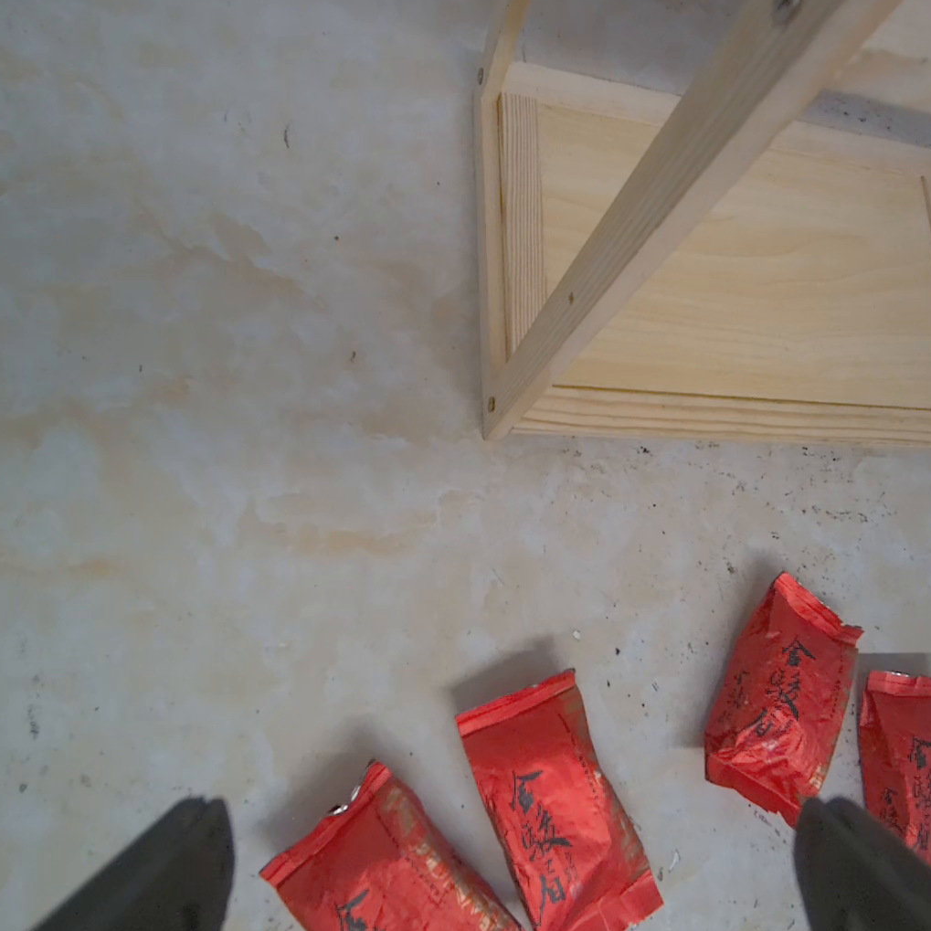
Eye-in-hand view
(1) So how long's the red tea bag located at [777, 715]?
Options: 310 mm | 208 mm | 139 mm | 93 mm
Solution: 93 mm
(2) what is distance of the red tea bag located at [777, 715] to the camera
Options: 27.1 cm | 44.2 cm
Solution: 27.1 cm
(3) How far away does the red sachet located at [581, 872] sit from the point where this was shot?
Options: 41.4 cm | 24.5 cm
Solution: 24.5 cm
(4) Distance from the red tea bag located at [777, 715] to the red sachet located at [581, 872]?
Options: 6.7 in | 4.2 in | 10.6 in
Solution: 4.2 in
